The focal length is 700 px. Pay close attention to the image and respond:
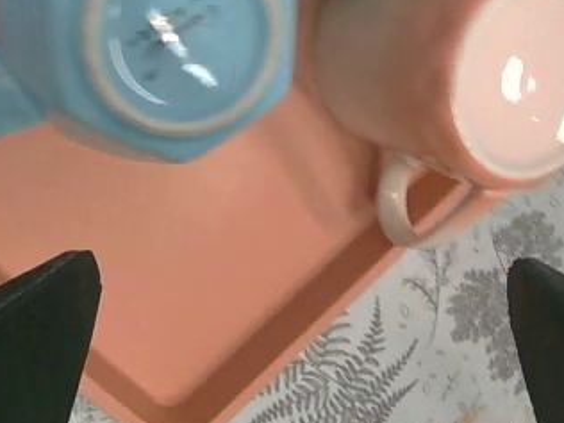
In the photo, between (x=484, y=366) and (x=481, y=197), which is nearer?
(x=481, y=197)

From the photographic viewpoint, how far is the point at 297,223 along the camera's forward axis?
1.049 feet

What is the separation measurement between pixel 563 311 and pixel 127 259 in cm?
21.0

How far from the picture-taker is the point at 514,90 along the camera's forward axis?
0.749 ft

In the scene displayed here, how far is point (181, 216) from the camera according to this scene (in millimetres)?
297

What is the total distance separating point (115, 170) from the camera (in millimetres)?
279

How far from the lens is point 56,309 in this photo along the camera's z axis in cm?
12.7

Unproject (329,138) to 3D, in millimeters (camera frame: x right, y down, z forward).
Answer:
(21, -33, 312)

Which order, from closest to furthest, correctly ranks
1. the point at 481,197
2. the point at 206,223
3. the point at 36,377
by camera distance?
the point at 36,377 → the point at 481,197 → the point at 206,223

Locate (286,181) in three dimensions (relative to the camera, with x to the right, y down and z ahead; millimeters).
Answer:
(2, -14, 310)

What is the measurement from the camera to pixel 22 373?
0.113 metres

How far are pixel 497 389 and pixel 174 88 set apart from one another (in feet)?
1.159

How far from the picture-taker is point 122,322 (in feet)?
0.994

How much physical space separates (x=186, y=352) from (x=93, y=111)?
0.185 meters

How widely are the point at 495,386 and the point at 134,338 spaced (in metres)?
0.245

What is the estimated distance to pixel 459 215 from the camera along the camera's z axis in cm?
26.6

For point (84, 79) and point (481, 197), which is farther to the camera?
point (481, 197)

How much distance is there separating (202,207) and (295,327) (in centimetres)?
7.0

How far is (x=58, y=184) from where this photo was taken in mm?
271

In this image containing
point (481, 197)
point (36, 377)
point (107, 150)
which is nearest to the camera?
point (36, 377)

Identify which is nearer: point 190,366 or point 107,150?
point 107,150

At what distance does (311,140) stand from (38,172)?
0.373 feet

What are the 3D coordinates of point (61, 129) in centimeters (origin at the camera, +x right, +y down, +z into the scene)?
(-5.6, -2.1, 18.0)
